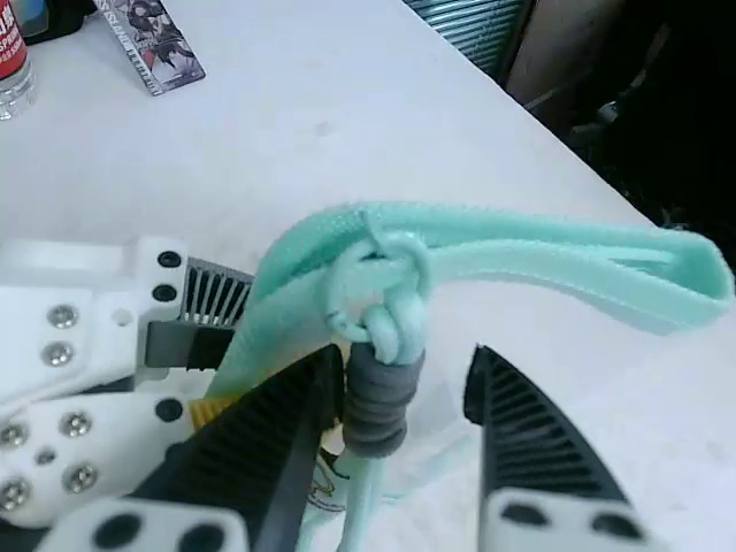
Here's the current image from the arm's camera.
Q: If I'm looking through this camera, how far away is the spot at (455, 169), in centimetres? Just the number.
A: 43.8
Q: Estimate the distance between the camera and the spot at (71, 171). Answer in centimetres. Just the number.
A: 36.2
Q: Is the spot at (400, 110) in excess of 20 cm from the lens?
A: Yes
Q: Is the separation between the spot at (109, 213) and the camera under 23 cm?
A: No
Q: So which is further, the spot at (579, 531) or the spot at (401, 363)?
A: spot at (401, 363)
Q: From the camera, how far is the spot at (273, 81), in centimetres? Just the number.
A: 45.8
